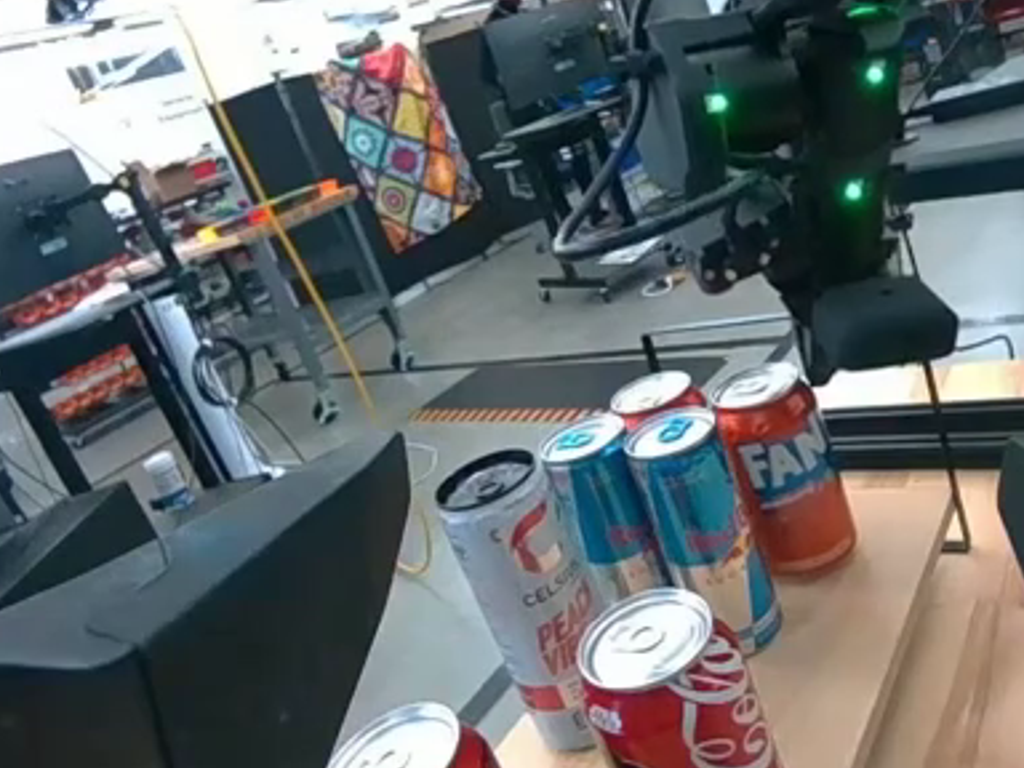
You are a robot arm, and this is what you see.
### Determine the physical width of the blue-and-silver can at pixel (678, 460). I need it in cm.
4.7 cm

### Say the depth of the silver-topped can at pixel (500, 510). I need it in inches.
16.2 in

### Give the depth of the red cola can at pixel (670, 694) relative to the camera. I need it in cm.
30.5 cm

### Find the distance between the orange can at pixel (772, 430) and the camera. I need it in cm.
49.9 cm

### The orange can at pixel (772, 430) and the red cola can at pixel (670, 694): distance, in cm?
21.7 cm

